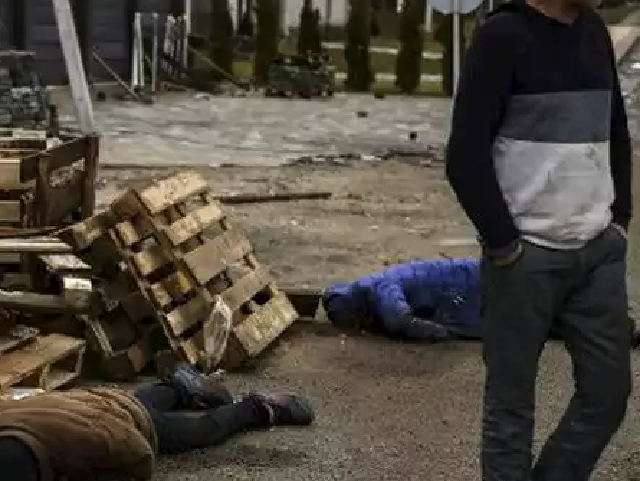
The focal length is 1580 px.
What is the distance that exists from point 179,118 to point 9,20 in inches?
134

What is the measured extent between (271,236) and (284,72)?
19.9 meters

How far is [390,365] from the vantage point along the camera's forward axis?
8656mm

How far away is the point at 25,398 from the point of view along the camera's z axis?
6.20m

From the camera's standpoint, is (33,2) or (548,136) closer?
(548,136)

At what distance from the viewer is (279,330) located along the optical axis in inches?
352

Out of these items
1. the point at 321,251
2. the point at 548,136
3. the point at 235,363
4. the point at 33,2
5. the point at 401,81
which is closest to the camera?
the point at 548,136

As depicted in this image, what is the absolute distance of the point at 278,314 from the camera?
29.9ft

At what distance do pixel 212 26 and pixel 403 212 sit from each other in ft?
69.9

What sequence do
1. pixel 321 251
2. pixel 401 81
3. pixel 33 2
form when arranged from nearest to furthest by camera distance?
pixel 321 251 → pixel 33 2 → pixel 401 81

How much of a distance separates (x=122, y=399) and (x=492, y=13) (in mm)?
2217

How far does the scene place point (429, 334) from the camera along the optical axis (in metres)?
9.07

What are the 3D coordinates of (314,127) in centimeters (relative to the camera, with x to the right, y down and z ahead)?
(-10, -183, 2575)

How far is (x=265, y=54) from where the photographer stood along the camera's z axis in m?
35.2

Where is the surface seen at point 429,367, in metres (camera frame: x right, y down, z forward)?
(0.57, 0.68, 8.60)

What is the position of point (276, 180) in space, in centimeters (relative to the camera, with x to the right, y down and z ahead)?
(-48, -66, 1758)

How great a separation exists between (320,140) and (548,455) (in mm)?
18353

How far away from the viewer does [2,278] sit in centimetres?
726

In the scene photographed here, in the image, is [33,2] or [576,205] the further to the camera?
[33,2]

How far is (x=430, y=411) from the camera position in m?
7.66

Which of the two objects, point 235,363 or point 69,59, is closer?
point 235,363

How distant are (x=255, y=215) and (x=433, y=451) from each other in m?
7.62

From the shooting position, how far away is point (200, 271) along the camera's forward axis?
837 centimetres
